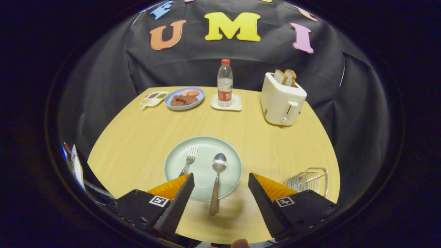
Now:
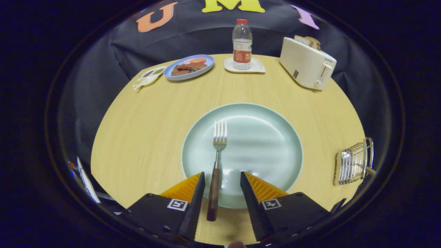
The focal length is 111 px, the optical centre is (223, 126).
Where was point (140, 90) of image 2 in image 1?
[145, 109]
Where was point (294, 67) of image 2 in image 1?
[265, 105]
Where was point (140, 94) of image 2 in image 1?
[144, 113]
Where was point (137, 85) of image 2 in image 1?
[144, 105]
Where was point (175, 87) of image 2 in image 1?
[171, 115]
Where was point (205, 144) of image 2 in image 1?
[180, 159]
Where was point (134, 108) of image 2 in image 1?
[139, 124]
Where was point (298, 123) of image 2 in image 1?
[253, 153]
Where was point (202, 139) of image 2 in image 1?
[179, 156]
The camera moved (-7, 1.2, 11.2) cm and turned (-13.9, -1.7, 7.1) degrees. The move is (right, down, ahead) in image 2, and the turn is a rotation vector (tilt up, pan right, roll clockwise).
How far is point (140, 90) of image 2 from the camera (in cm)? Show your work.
Same point in image 1: (145, 109)
Lens distortion: too large to triangulate
Depth by eye ≈ 34.4 cm
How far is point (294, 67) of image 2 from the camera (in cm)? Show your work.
Same point in image 1: (265, 105)
Lens distortion: too large to triangulate
Depth by eye ≈ 25.9 cm
